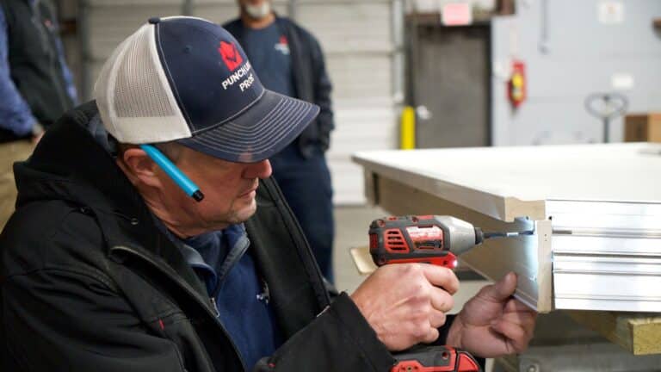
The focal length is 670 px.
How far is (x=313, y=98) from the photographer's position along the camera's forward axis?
404 centimetres

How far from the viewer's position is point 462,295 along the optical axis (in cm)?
202

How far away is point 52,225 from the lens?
3.65 ft

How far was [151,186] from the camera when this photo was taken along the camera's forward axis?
3.97 feet

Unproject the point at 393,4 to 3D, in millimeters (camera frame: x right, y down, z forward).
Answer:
(734, -2102, 7820)

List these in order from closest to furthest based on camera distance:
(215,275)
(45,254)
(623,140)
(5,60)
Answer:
1. (45,254)
2. (215,275)
3. (5,60)
4. (623,140)

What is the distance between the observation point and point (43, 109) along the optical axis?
2.96 m

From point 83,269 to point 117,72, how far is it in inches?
13.2

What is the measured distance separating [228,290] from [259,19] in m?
2.94

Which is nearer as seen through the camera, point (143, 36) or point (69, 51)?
point (143, 36)

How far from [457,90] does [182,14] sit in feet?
10.3

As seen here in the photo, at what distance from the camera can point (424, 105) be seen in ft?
24.6

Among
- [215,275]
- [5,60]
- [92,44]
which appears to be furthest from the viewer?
[92,44]

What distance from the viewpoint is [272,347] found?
4.79 feet

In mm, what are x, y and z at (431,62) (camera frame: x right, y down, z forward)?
(1118, -1366, 7453)

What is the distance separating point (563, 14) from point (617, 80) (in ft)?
3.04

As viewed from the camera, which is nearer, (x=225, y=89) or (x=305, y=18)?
(x=225, y=89)

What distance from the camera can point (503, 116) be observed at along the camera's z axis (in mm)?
7227

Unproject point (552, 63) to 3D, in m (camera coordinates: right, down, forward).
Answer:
(2.35, -1.30, 7.13)

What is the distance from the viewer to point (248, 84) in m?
1.22

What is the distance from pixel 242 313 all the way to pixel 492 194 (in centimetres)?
58

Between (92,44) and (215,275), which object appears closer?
(215,275)

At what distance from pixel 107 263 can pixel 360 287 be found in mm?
463
